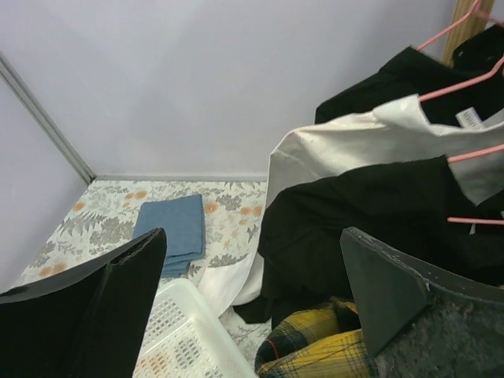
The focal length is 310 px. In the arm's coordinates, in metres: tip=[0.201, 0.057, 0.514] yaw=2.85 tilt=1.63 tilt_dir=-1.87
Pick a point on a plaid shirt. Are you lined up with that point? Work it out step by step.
Plaid shirt: at (317, 342)
Spot straight below the gripper: (290, 345)
Error right in the image ≈ 0.023 m
Error up in the image ≈ -0.015 m
Image right, in the arm's axes = (cos(yaw), sin(yaw)) = (cos(2.85), sin(2.85)) = (-0.958, 0.287)
Image up, in the arm's axes = (-sin(yaw), cos(yaw)) = (-0.287, -0.958)
Move = error right × image right + error up × image up = 0.023 × (-0.958, 0.287) + (-0.015) × (-0.287, -0.958) = (-0.018, 0.021) m
New position = tip + move = (0.201, 0.057) + (-0.018, 0.021) = (0.183, 0.078) m
Length of the move = √((-0.018)² + 0.021²) = 0.028 m
Lined up (within 0.02 m)? 0.028 ≥ 0.02, so no
